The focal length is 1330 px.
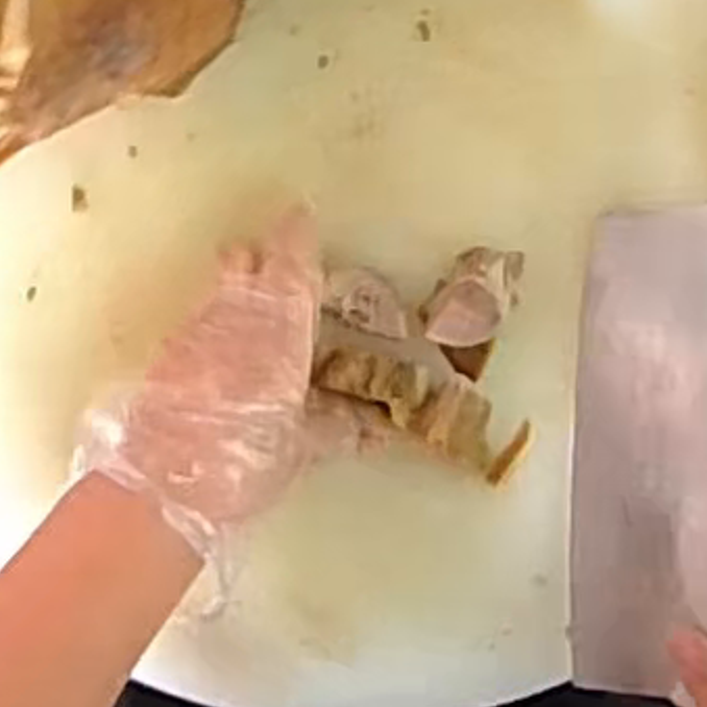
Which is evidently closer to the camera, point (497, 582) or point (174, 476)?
point (174, 476)

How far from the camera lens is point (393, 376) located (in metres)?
0.581

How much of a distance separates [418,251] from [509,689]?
0.200 meters

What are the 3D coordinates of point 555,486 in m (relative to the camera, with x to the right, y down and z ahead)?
(0.090, 0.059, 0.587)

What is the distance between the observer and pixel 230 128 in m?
0.601

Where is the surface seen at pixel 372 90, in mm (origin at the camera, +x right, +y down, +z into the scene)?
(9, -119, 599)

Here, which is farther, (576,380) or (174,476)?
(576,380)

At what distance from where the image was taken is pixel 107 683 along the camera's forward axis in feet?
1.433

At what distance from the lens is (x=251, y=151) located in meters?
0.603

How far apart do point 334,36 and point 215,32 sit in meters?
0.060

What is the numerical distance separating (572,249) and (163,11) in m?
0.206

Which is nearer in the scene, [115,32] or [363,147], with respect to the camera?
[115,32]

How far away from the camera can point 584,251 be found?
592mm

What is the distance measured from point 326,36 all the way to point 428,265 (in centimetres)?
11.4

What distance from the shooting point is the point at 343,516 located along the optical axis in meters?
0.582

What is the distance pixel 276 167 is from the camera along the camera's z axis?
1.980 feet

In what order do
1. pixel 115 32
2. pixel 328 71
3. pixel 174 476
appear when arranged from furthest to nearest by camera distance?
pixel 328 71
pixel 115 32
pixel 174 476

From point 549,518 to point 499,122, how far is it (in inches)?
7.03

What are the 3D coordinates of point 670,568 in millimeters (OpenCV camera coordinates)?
(131, 88, 546)

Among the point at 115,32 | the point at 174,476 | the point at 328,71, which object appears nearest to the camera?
the point at 174,476

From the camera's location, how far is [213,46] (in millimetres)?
569

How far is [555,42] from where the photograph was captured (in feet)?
1.930
